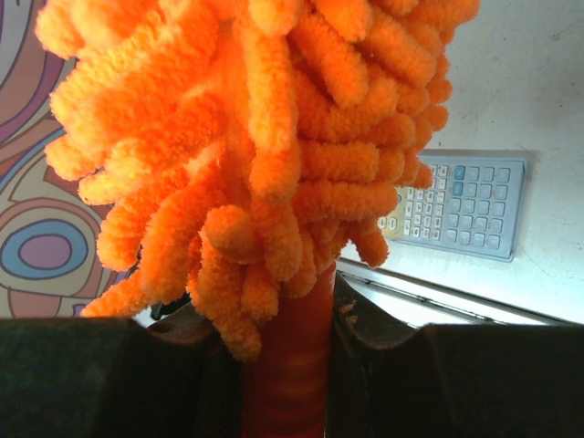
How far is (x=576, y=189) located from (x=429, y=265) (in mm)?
124

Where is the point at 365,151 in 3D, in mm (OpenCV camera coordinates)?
(15, -15, 74)

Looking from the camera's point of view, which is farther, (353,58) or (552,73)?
(552,73)

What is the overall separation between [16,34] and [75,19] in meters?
0.601

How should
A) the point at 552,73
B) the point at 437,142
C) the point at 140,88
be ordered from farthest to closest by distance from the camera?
the point at 437,142 > the point at 552,73 > the point at 140,88

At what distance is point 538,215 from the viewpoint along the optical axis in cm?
27.3

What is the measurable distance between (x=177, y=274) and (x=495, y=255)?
282 mm

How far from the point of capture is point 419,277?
1.104 ft

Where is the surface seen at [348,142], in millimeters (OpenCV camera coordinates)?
(12, -16, 74)

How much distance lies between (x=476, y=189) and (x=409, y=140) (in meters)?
0.241

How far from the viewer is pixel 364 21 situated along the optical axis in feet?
0.204

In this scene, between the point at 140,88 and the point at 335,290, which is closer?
the point at 140,88

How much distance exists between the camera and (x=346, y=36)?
0.064m

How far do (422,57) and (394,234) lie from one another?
0.273m

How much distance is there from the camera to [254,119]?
0.204ft

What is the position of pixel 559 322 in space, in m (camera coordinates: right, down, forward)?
(0.200, 0.074, 0.267)

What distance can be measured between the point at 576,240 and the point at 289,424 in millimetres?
269

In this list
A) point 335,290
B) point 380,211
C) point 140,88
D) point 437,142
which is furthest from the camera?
point 437,142

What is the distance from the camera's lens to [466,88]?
29.9cm

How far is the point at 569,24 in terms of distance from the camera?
25.5 centimetres

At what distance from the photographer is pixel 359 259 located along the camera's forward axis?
37.4 cm

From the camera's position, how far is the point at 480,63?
291 millimetres

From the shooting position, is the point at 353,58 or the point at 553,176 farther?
the point at 553,176
